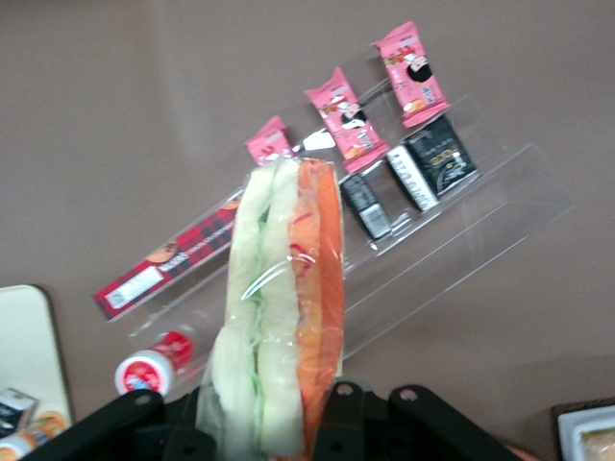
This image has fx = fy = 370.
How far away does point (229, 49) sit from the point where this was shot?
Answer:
53.4cm.
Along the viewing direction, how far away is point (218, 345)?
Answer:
10.9cm.
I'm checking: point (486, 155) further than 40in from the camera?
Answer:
No.
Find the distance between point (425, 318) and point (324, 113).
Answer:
32.1cm.
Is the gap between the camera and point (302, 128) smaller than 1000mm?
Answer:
Yes.
